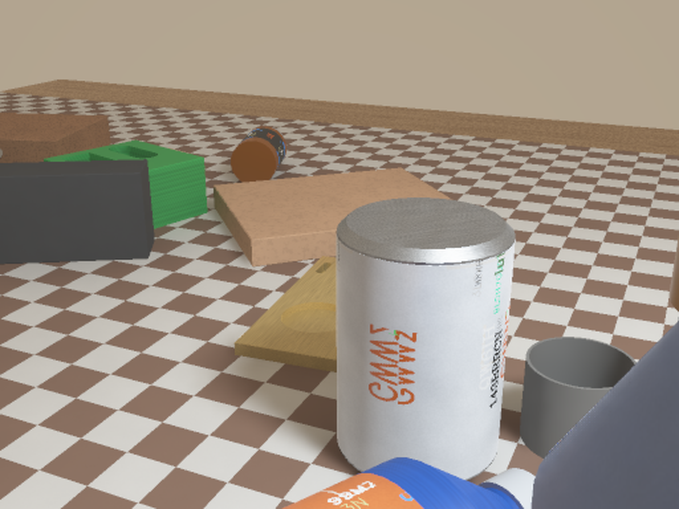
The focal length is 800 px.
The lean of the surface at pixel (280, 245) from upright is 0 deg.
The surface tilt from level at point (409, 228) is 0 deg.
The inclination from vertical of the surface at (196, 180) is 0 deg.
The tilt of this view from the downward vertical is 69 deg.
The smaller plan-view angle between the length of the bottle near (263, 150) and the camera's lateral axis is 85 deg.
